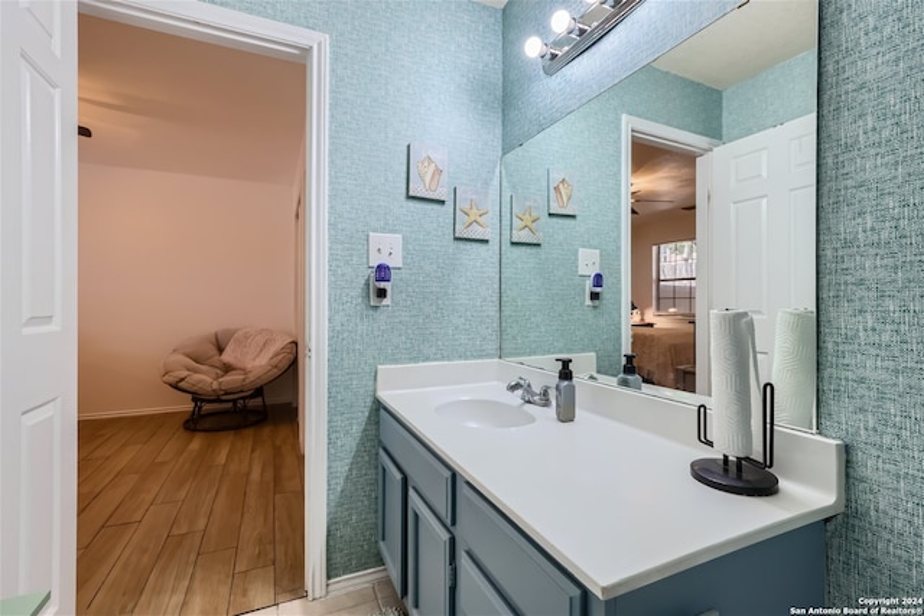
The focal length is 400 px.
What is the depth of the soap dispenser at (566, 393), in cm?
123.2
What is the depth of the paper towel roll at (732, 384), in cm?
79.6
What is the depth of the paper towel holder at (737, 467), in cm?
79.2
